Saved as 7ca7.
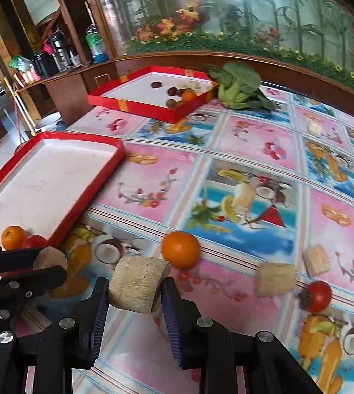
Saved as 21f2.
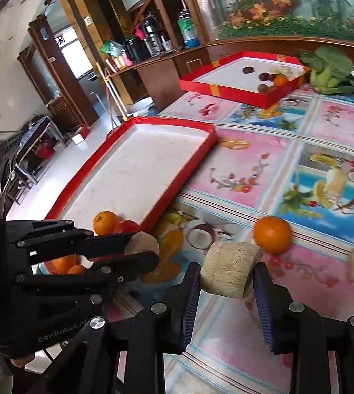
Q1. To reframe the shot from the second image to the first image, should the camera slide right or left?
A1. right

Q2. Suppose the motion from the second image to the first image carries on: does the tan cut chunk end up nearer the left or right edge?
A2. left

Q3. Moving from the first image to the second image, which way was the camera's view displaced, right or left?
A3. left

